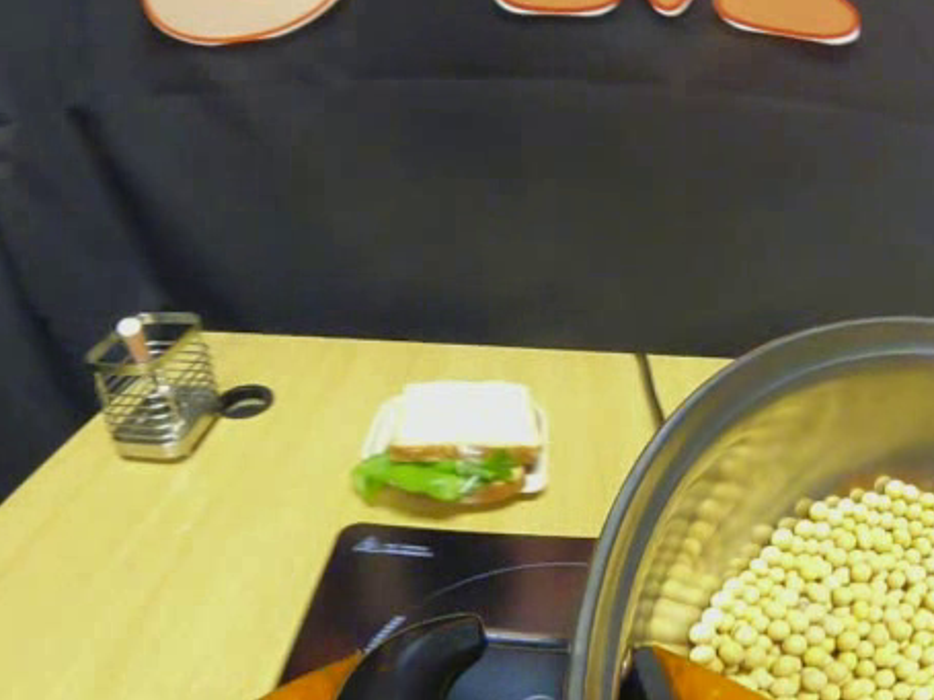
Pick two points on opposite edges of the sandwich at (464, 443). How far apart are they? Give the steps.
Actual span ≈ 11.5 cm
Edges: (372, 443), (542, 443)
Span in pixels = 542 - 372 = 170 px
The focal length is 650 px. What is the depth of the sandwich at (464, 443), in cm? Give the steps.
Distance = focal length * actual span / span in pixels = 650 * 11.5 / 170 = 44.0 cm
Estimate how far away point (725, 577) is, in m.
0.188
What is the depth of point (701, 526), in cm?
18.0
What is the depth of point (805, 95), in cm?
47.6
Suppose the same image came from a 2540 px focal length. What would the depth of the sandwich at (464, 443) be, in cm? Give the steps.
Distance = focal length * actual span / span in pixels = 2540 * 11.5 / 170 = 171.8 cm
